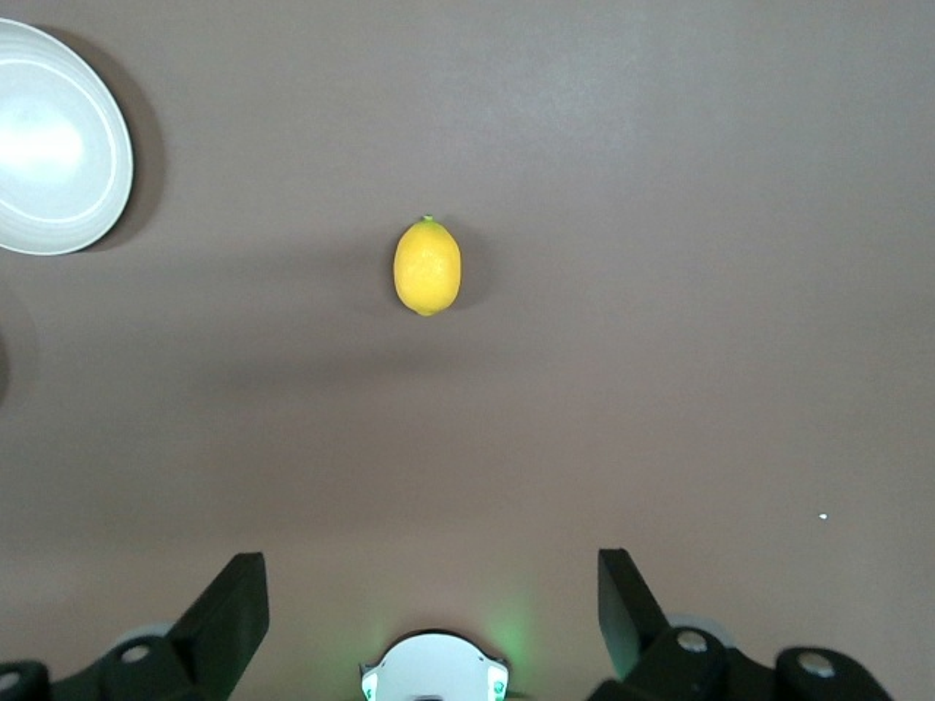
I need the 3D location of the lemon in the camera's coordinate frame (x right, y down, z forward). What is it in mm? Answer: (-38, -78, 497)
